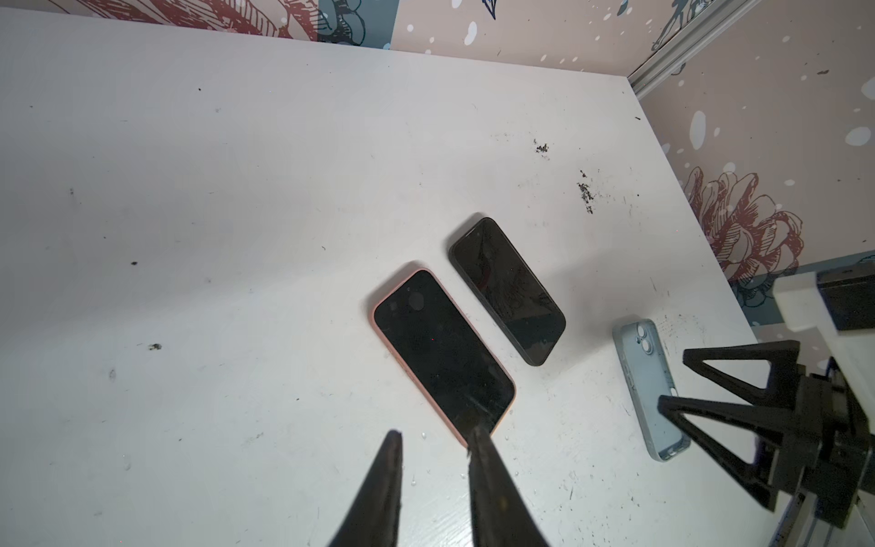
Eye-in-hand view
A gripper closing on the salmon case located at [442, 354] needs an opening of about 7 cm.
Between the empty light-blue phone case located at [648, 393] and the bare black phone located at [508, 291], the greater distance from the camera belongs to the empty light-blue phone case.
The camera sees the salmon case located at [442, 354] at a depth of 28 cm.
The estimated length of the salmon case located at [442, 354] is 15 cm.
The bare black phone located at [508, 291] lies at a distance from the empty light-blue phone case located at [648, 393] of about 23 cm.
